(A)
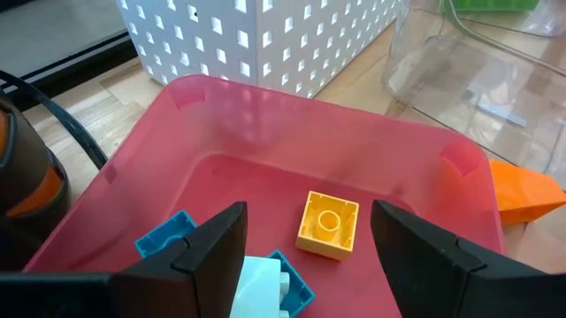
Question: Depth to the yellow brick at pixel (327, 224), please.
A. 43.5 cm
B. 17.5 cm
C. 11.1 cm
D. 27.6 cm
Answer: B. 17.5 cm

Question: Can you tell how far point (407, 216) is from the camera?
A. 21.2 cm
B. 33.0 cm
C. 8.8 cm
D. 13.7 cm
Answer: C. 8.8 cm

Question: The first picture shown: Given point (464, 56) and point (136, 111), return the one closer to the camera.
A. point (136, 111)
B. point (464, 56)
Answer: A. point (136, 111)

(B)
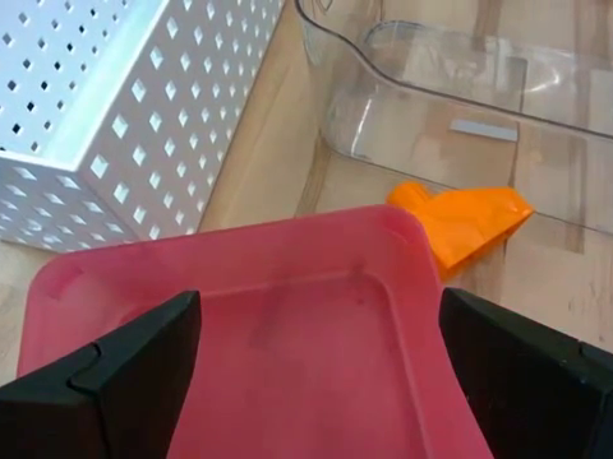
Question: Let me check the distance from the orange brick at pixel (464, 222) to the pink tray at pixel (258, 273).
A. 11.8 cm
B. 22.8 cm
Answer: A. 11.8 cm

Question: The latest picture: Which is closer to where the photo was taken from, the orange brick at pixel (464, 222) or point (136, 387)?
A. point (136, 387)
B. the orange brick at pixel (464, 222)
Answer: A. point (136, 387)

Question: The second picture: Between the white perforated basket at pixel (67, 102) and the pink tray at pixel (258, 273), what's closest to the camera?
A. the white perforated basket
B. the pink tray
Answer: B. the pink tray

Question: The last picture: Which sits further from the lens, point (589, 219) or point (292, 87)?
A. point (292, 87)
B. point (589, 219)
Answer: A. point (292, 87)

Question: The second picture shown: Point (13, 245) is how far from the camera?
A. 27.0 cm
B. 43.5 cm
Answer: A. 27.0 cm

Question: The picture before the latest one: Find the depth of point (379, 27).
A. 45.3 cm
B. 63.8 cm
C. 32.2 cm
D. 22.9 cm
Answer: C. 32.2 cm

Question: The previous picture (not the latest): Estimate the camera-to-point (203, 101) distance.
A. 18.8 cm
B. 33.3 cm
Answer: A. 18.8 cm

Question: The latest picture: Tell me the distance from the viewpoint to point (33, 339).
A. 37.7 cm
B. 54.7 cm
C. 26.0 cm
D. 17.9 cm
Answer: D. 17.9 cm

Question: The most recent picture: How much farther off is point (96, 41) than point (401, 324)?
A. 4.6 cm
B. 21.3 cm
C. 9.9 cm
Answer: C. 9.9 cm

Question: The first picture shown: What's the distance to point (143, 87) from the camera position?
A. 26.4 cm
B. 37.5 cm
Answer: A. 26.4 cm

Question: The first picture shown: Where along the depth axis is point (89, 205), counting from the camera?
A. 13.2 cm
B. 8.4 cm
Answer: A. 13.2 cm

